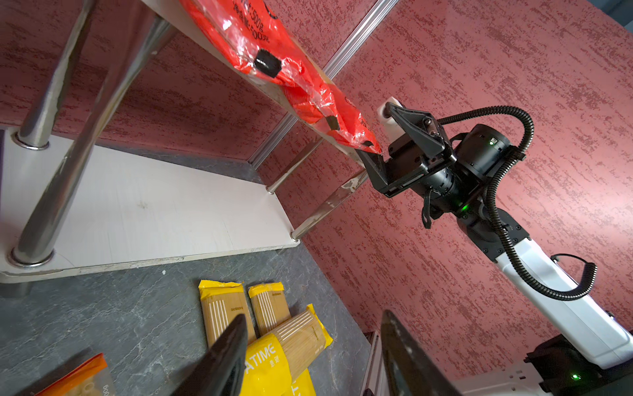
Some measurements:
In the left-right direction, the red spaghetti pack is displaced from the claw by 3.8 cm left.
From the hand camera's perspective, the red spaghetti pack is offset from the gripper centerline by 11.1 cm up.
The forward offset of the red spaghetti pack from the gripper's fingertips along the gripper's axis is 8.5 cm.
